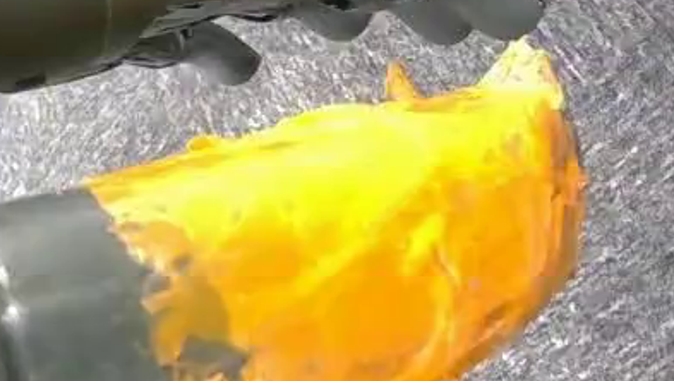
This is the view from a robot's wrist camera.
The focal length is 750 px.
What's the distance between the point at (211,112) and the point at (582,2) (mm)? about 316 millimetres
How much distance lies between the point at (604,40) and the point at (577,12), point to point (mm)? about 32 millimetres
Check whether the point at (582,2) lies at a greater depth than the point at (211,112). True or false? false
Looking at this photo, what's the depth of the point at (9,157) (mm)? about 825 millimetres
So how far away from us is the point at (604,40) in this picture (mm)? about 522 millimetres
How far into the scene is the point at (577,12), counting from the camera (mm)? about 540 millimetres
